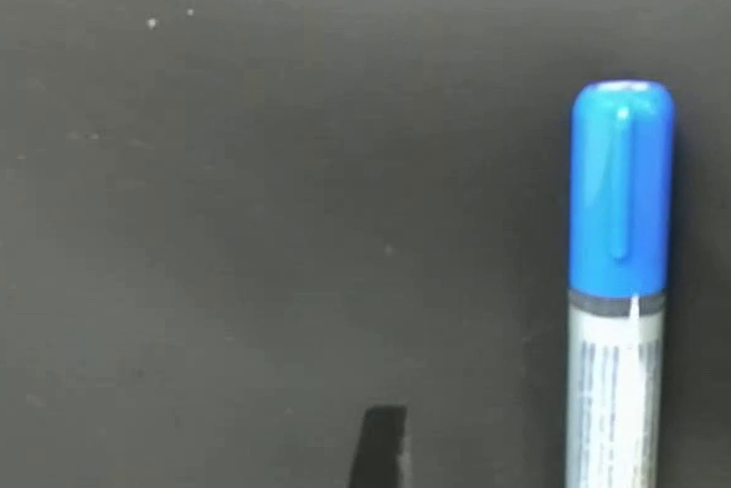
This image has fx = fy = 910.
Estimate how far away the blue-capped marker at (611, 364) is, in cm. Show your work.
True size ≈ 1.8 cm
Endpoints: (567, 364), (661, 366)
Size in the image = √((661 - 567)² + (366 - 364)²) = 94 px
Distance from the camera = focal length · true size / size in the image = 910 · 1.8 / 94 = 17.4 cm
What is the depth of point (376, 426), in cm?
14.8
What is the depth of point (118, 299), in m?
0.19
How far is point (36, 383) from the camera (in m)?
0.20
